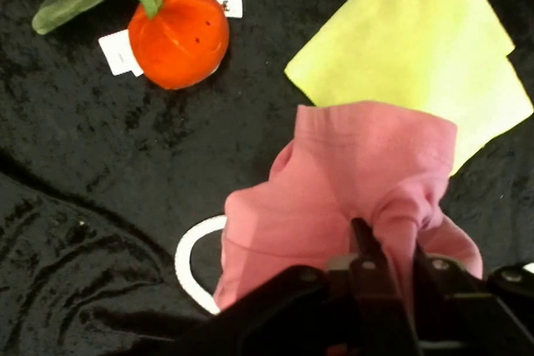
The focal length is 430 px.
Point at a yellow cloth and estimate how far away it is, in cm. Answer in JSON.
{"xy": [408, 50], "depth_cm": 39.3}
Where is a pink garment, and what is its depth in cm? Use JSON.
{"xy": [361, 167], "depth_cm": 16.9}
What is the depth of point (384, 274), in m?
0.122
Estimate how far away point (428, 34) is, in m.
0.386
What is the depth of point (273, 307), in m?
0.106
